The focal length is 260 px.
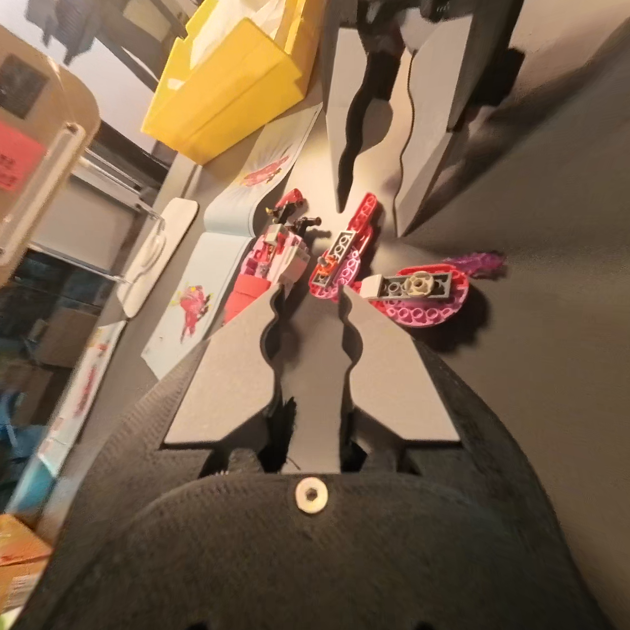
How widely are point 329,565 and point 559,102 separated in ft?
0.81

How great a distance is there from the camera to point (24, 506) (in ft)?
1.38

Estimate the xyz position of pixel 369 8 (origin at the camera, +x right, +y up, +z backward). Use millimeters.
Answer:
(28, 158, -136)

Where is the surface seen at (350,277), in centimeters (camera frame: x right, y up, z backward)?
(2.6, 2.7, -19.1)

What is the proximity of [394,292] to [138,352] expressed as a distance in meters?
0.38

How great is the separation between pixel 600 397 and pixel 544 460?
34mm

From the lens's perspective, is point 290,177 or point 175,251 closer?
point 290,177

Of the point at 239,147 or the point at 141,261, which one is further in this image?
the point at 141,261

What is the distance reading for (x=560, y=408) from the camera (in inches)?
4.41

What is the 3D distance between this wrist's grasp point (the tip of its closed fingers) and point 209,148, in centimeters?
45.6

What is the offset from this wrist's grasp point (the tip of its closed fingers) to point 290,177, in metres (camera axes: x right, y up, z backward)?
(-0.028, 0.144, -0.154)

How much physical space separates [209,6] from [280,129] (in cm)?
26.9

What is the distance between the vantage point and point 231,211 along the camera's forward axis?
0.32 m

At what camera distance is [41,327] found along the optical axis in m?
2.81

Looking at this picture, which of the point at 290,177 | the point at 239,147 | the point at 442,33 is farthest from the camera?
the point at 239,147

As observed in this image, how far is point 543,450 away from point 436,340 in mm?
64

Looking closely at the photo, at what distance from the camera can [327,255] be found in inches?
8.06

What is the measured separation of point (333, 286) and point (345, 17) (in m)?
0.15

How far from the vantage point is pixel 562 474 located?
0.345ft

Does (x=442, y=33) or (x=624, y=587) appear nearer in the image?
(x=624, y=587)

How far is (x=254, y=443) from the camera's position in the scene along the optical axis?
2.76 inches

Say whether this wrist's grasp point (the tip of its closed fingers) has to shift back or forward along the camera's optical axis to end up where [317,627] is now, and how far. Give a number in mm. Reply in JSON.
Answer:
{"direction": "back", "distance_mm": 116}

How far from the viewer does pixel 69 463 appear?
0.38m

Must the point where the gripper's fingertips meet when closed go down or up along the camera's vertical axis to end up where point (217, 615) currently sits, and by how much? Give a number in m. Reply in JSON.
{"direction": "down", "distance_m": 0.058}

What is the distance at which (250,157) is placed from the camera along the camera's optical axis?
1.287 ft

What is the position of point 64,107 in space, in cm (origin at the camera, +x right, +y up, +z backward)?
(-34.8, 28.8, -36.7)

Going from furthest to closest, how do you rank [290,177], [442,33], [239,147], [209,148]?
[209,148], [239,147], [290,177], [442,33]
